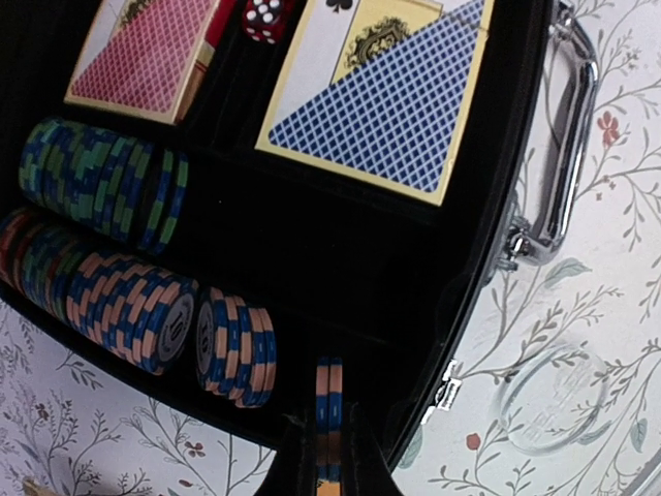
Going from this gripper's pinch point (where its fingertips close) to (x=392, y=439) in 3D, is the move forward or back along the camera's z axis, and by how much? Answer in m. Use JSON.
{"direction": "forward", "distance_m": 0.018}

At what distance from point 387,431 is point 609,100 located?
177 mm

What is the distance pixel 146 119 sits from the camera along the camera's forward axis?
0.381 feet

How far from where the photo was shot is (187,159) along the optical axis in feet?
0.370

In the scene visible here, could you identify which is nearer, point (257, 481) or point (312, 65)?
point (312, 65)

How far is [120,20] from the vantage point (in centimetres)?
11.0

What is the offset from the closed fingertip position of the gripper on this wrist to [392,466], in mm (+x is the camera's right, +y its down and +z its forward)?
(24, 33, 20)

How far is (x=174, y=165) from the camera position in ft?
0.360

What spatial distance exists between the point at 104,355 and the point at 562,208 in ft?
0.641

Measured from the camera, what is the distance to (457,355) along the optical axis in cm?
14.0

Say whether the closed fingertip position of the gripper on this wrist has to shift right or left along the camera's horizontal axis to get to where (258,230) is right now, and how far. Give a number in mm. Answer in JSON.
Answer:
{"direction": "left", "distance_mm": 24}

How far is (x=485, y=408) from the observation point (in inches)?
5.59

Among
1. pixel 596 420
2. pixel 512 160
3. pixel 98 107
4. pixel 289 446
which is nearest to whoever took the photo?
pixel 289 446

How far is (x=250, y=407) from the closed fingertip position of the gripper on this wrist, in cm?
4.1

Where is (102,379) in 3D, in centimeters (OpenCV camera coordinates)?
(-12.5, 7.6, 15.9)

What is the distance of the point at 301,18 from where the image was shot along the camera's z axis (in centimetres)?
10.7

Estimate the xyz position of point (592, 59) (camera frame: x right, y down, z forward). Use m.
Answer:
(0.115, -0.080, 0.108)

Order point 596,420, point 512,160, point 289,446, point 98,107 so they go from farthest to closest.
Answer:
point 596,420
point 98,107
point 512,160
point 289,446

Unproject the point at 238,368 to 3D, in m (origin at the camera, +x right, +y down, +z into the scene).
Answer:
(-0.029, 0.040, 0.106)

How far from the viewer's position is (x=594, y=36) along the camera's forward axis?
0.118m

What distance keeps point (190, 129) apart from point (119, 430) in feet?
0.569

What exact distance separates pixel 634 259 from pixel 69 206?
25.0cm

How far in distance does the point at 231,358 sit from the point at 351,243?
0.055 m

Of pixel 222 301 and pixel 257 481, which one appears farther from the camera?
pixel 257 481

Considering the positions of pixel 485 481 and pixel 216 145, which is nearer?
pixel 216 145

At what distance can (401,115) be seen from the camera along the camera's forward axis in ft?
0.356

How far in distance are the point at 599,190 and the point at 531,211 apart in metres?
0.040
